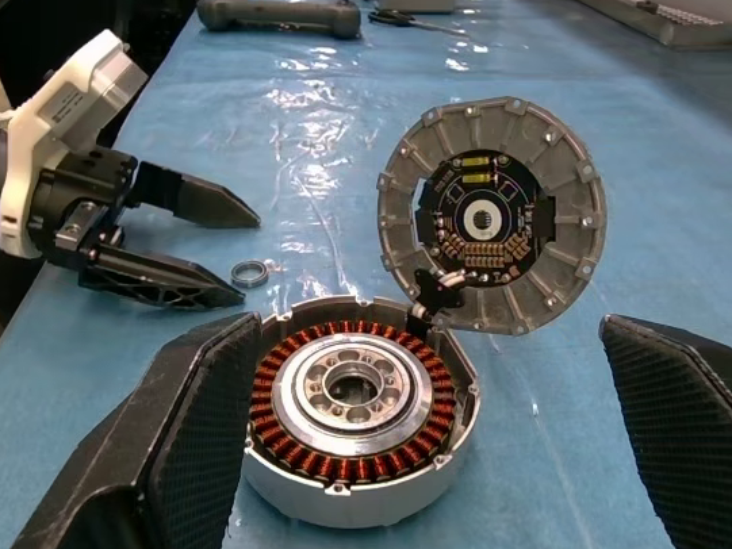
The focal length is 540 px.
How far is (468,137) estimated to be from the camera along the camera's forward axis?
0.198 m

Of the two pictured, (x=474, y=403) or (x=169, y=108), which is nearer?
(x=474, y=403)

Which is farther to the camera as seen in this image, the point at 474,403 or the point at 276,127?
the point at 276,127

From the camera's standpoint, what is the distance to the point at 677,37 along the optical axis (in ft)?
2.460

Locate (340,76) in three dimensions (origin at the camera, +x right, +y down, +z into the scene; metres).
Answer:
(-0.027, -0.210, 0.567)

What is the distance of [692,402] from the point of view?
2.93 inches

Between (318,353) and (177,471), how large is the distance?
5.52 inches

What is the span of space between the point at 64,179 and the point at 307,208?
0.474ft

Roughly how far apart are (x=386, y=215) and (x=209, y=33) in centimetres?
59.7

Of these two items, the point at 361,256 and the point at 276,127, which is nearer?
the point at 361,256

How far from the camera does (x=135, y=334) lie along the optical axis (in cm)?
24.7

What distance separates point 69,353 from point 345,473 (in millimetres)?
147

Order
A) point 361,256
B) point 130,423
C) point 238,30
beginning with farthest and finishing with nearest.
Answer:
point 238,30 > point 361,256 > point 130,423

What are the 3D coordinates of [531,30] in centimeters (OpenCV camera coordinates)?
(24.4, -36.0, 78.3)

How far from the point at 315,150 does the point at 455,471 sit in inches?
11.71

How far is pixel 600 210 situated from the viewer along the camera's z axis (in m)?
0.175

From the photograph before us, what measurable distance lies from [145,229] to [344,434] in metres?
0.204

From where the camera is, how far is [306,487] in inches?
6.39

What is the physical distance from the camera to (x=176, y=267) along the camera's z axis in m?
0.251

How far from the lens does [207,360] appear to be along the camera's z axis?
0.257ft

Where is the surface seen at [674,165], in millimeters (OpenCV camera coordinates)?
(247, -87, 421)

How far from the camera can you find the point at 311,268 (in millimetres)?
296

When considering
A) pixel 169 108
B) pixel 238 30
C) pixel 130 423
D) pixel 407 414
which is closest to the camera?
pixel 130 423
